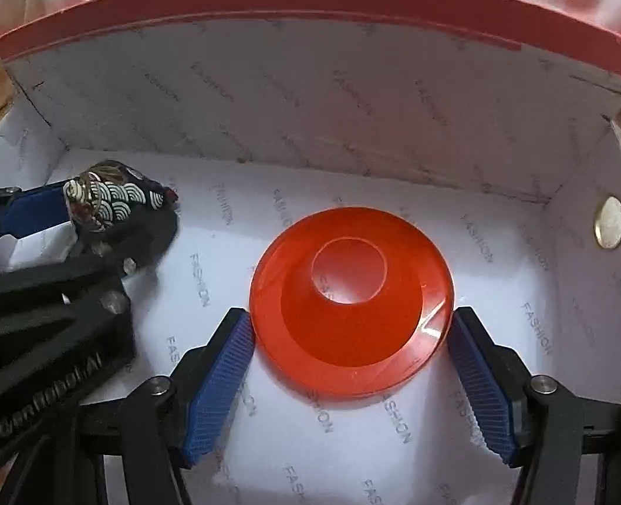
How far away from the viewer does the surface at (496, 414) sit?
7.2 centimeters
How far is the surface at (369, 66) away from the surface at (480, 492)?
15.1 centimeters
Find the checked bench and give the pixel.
not found
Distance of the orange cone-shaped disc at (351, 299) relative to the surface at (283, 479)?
6.9 centimeters
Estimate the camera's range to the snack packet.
not in this picture
